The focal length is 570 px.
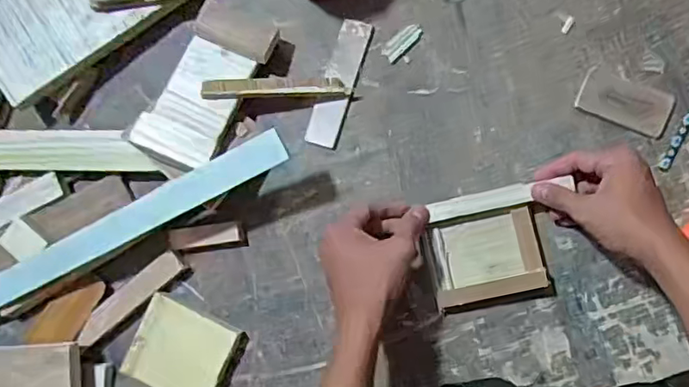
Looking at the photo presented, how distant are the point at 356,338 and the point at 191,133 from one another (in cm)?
25.8

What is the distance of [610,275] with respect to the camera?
55.2cm

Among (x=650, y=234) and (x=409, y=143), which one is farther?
(x=409, y=143)

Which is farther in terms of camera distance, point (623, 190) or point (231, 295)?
point (231, 295)

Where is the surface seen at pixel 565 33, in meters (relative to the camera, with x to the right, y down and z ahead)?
(0.223, -0.161, 0.572)

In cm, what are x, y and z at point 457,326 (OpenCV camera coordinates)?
(11.5, 13.4, 56.7)

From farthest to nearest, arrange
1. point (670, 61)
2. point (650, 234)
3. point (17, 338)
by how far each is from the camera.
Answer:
1. point (17, 338)
2. point (670, 61)
3. point (650, 234)

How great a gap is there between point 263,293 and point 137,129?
0.668 feet

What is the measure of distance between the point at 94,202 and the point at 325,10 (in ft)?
1.046

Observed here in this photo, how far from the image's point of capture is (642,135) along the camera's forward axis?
0.549m

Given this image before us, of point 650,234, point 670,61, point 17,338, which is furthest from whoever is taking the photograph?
point 17,338

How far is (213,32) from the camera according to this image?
58.5cm

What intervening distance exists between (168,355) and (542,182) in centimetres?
41.4

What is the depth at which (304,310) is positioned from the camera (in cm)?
59.3

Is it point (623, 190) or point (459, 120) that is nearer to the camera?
point (623, 190)

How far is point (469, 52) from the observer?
23.10 inches

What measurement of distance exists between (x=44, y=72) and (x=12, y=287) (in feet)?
0.750

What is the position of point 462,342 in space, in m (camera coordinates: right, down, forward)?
(0.119, 0.151, 0.566)

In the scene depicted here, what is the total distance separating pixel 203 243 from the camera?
60.7 cm

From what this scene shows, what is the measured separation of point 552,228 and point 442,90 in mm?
178

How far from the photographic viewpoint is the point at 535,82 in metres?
0.574

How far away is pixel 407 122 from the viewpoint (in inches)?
23.08

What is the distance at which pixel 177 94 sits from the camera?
0.578 meters
